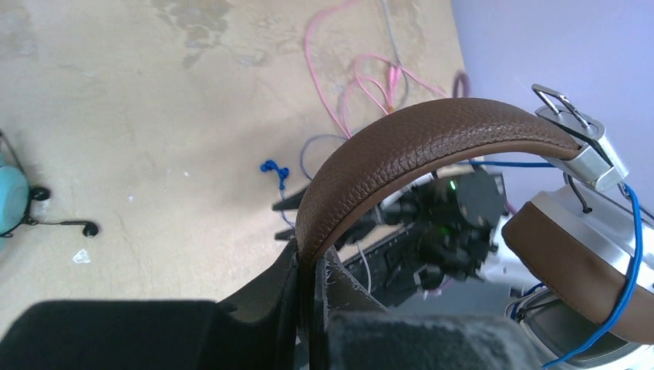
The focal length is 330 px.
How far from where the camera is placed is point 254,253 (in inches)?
19.58

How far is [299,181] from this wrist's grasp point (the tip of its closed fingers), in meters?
0.388

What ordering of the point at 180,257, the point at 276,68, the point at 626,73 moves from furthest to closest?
the point at 626,73
the point at 276,68
the point at 180,257

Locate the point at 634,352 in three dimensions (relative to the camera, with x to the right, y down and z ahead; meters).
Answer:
(0.146, 0.079, 0.159)

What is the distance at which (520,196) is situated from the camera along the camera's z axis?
0.783 m

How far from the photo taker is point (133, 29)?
406 millimetres

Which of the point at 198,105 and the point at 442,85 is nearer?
the point at 198,105

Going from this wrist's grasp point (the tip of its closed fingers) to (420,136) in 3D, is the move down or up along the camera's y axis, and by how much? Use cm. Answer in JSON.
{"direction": "up", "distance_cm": 4.1}

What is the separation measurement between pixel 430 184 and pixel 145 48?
1.271 feet

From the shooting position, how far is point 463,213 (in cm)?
31.9

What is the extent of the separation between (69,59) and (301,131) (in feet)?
0.988

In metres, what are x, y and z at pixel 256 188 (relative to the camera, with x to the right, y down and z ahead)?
(-0.113, 0.000, 0.495)

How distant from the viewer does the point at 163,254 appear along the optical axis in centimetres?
43.2

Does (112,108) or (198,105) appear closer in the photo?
(112,108)

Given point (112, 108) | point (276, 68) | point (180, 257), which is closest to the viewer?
point (112, 108)

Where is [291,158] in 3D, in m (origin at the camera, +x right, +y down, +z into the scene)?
(-0.063, -0.047, 0.524)

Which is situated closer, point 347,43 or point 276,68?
point 276,68

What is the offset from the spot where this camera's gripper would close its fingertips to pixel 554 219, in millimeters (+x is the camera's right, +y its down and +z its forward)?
(112, -10, 6)

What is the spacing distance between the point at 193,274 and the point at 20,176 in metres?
0.218

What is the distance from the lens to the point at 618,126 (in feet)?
1.912

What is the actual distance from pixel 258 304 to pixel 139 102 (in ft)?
1.403

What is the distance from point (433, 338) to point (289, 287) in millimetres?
62

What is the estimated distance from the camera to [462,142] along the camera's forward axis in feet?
0.323

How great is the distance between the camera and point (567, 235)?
5.86 inches

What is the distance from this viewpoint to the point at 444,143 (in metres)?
0.098

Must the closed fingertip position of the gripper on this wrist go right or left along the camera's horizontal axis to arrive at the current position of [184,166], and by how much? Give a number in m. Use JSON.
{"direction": "left", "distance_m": 0.190}

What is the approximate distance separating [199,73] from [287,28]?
0.158 metres
